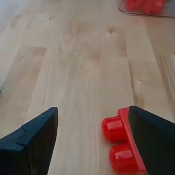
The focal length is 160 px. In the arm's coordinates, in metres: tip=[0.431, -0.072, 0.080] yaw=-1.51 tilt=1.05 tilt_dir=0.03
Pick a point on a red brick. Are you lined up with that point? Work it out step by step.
Red brick: pixel (120, 145)
Where the gripper would land if it went straight down: (84, 154)
Offset right in the picture ≈ 0.035 m
Offset up in the picture ≈ 0.002 m
Picture right, in the arm's axes = (cos(yaw), sin(yaw)) = (cos(-1.51), sin(-1.51)) = (0.061, -0.998)
Picture up, in the arm's axes = (-sin(yaw), cos(yaw)) = (0.998, 0.061)
Move = offset right · picture right + offset up · picture up = 0.035 · (0.061, -0.998) + 0.002 · (0.998, 0.061) = (0.004, -0.035) m
Target = tip + move = (0.431, -0.072) + (0.004, -0.035) = (0.435, -0.107) m
Distance to move = √(0.004² + (-0.035)²) = 0.035 m
Lined up (within 0.02 m)? 0.035 ≥ 0.02, so no
